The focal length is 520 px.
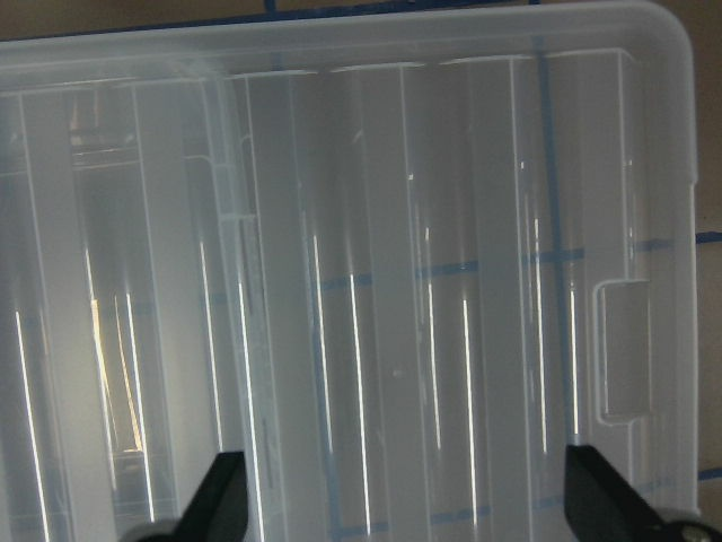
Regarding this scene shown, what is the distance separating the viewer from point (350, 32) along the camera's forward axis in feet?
0.907

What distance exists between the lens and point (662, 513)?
11.88 inches

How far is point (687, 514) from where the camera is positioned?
29.5 cm

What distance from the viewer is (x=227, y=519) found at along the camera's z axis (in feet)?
0.412

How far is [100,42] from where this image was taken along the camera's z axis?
272 mm

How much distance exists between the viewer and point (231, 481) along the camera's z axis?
0.425ft

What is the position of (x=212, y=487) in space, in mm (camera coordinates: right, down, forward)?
(-36, 51, 124)

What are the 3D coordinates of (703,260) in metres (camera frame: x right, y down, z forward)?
(0.325, -0.010, 0.500)

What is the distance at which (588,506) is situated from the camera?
130 millimetres

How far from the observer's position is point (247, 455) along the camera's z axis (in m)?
0.310

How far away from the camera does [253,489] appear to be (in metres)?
0.313
